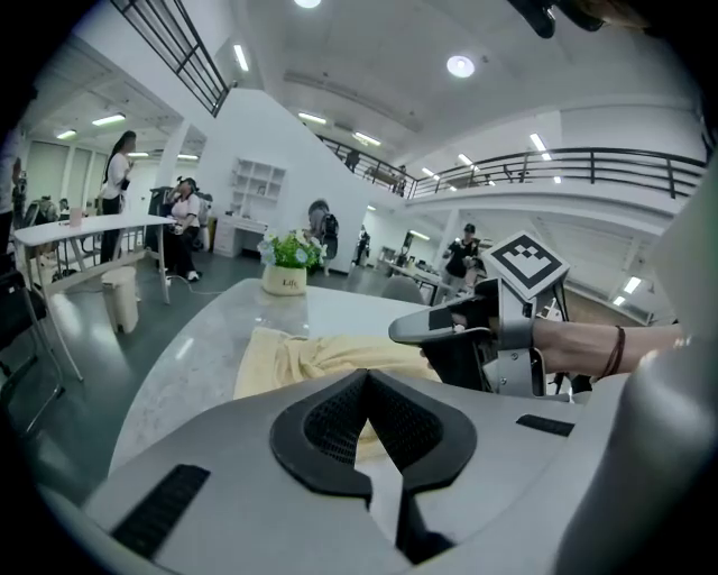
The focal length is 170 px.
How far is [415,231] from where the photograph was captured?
6725 mm

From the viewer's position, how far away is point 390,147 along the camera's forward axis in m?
6.693

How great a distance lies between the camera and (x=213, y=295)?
1.477 m

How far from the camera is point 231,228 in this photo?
99.87 inches

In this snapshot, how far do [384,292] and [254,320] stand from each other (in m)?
0.748

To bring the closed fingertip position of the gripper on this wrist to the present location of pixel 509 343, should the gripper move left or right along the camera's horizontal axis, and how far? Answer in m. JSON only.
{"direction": "right", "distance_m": 0.114}

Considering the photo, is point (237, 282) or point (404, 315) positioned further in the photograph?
point (237, 282)

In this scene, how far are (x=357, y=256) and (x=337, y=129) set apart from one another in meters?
5.931

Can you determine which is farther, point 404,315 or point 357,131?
point 357,131

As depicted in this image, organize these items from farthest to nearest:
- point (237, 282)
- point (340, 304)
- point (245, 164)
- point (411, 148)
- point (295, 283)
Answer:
point (411, 148)
point (245, 164)
point (237, 282)
point (340, 304)
point (295, 283)

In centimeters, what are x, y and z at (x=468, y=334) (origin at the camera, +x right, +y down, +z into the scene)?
(9.8, 4.5, 14.4)

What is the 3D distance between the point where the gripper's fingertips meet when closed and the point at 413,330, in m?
0.074

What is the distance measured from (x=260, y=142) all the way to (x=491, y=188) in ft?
15.193

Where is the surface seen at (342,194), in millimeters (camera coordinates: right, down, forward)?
(-487, -2048, 3523)

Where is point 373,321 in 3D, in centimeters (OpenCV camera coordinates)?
(2.4, 9.9, 46.7)

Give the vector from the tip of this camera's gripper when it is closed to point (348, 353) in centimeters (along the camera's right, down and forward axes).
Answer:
(-3.3, 5.1, 14.4)

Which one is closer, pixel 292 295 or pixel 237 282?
pixel 292 295

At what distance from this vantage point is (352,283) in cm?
368.8

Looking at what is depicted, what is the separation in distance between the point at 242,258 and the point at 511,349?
371.0 centimetres

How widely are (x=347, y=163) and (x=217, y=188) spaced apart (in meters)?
4.010

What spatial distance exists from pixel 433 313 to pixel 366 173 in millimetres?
6251

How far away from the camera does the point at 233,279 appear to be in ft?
6.530

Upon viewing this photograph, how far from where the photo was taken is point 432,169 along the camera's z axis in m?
6.452

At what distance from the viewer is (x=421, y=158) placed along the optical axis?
5.972 m

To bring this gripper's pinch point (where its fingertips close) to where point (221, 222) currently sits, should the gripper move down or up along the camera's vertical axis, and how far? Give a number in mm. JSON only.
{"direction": "up", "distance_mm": 1206}

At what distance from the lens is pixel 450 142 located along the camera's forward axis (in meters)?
4.027

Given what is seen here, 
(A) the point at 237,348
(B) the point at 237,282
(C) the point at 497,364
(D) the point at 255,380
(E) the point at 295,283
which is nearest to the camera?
(C) the point at 497,364
